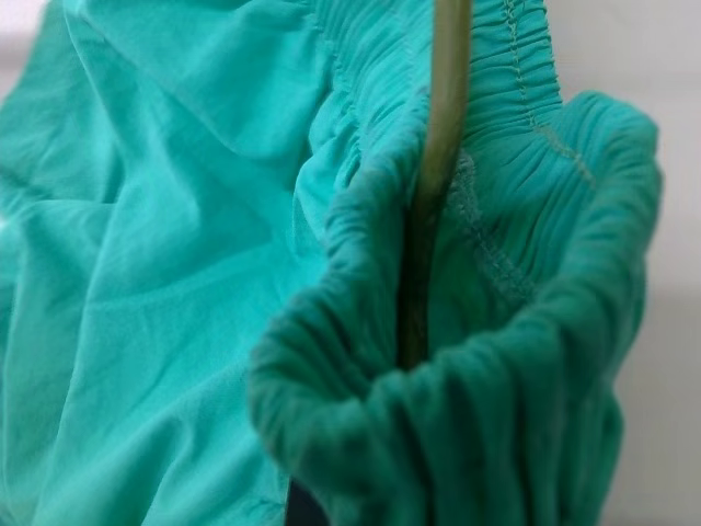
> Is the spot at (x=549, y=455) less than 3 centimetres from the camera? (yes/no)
No
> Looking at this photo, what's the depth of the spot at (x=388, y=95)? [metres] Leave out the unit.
0.110
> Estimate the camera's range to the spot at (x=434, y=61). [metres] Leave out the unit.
0.086
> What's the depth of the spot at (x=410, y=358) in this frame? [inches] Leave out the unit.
3.3
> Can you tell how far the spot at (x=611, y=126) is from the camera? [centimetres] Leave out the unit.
8.0
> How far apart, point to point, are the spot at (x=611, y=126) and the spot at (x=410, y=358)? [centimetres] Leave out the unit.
5.8
